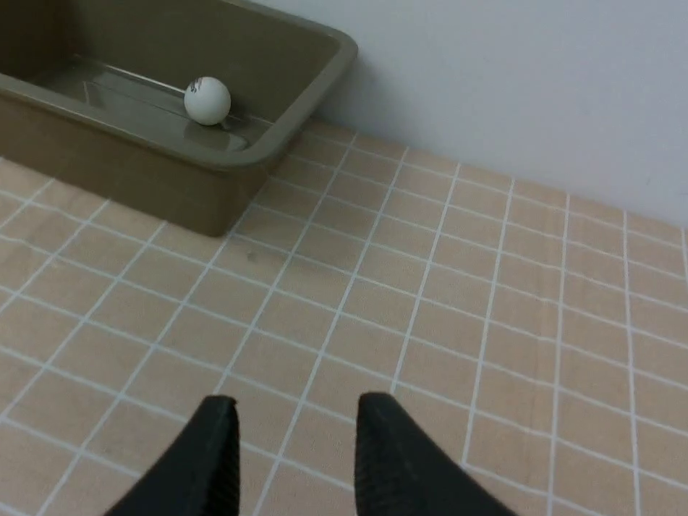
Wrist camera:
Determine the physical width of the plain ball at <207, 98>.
Around 0.039 metres across.
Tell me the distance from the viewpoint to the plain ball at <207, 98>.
Close to 0.551 metres.
